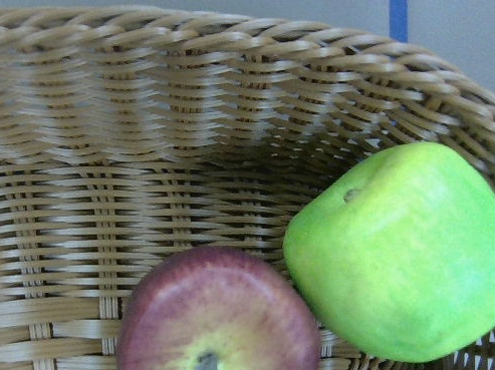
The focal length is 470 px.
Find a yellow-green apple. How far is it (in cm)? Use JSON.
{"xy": [404, 252], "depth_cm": 16.2}
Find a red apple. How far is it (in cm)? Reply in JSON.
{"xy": [218, 353], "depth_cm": 15.3}
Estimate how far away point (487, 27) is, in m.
0.252
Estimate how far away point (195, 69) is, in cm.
17.4
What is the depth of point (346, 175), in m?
0.191
